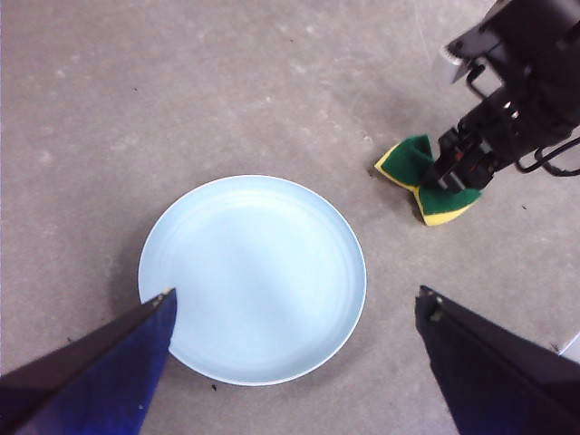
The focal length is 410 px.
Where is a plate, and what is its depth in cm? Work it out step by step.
Pixel: (253, 276)
Edges: (201, 185), (308, 373)
Apparent size = sqrt((308 - 201)^2 + (373 - 185)^2) = 216 px
Actual size ≈ 20.4 cm
Distance = focal length * actual size / apparent size = 410 * 20.4 / 216 = 38.7 cm
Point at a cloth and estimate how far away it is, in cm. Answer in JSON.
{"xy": [410, 163], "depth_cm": 45.7}
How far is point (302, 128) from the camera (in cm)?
50.9
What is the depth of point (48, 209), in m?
0.400
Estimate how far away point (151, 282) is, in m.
0.361
